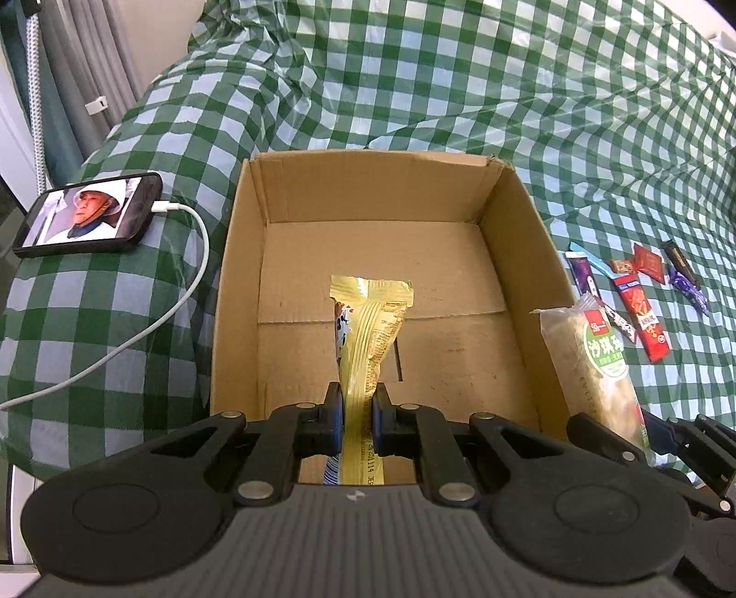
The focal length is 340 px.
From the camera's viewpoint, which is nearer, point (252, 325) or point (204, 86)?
point (252, 325)

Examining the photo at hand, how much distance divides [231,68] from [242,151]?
0.154 m

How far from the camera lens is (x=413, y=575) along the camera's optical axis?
0.038m

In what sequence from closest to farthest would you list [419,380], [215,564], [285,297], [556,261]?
[215,564] < [556,261] < [419,380] < [285,297]

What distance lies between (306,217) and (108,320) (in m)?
0.249

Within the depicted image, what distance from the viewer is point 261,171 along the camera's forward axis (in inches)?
12.54

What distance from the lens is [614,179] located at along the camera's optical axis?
470mm

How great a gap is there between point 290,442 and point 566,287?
26.7cm

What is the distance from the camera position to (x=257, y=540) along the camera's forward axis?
4.4cm

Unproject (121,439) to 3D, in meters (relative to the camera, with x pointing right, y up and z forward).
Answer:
(-0.163, -0.090, 0.181)

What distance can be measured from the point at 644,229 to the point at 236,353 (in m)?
0.695

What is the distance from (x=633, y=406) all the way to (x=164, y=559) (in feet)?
0.714

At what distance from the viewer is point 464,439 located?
0.089 meters

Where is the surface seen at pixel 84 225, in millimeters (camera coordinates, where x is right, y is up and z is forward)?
(-221, 66, 205)

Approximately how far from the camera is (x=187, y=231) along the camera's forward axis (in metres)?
0.267

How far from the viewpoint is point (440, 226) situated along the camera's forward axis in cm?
40.2

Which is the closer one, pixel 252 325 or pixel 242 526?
pixel 242 526

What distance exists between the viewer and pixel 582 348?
0.158 meters

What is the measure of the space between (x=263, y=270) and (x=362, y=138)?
0.995 ft

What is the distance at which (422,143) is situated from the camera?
476 mm

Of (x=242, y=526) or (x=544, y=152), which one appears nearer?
(x=242, y=526)

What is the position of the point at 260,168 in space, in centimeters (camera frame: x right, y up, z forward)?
(-9.9, 14.0, 31.5)

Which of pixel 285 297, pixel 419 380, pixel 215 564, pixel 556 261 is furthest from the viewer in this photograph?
pixel 285 297
